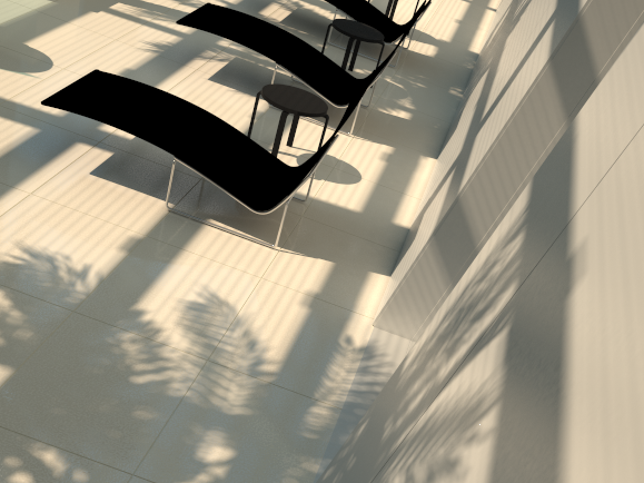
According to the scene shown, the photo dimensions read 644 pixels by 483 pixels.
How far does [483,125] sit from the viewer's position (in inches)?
276

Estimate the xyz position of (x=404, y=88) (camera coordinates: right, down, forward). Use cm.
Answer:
(91, -163, 1120)

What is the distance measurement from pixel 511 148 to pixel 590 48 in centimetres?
67

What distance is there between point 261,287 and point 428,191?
7.50ft

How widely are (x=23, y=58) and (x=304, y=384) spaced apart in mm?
4638

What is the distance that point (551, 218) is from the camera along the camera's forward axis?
3.04m

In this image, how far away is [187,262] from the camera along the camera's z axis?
6.52 m

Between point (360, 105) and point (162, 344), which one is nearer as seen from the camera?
point (162, 344)

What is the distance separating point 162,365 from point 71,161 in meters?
2.46

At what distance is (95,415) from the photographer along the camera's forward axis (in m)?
4.89

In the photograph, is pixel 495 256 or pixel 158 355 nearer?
pixel 495 256

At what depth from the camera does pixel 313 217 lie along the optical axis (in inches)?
301

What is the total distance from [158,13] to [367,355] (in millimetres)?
6072

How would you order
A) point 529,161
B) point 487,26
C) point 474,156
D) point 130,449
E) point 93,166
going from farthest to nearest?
point 487,26 → point 93,166 → point 474,156 → point 529,161 → point 130,449

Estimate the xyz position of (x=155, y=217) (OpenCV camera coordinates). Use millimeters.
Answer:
(-1155, -151, 6950)

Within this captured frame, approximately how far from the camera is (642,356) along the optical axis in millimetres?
1654

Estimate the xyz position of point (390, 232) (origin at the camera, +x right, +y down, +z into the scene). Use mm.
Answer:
(546, -66, 7825)

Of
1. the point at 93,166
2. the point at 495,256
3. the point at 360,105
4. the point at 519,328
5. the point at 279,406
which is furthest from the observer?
the point at 360,105

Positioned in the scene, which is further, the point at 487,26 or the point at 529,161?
the point at 487,26

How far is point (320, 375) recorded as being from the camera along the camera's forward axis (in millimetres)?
5762

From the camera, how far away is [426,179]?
9013 mm

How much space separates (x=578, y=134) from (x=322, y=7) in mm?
10096

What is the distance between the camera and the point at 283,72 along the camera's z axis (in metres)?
10.5
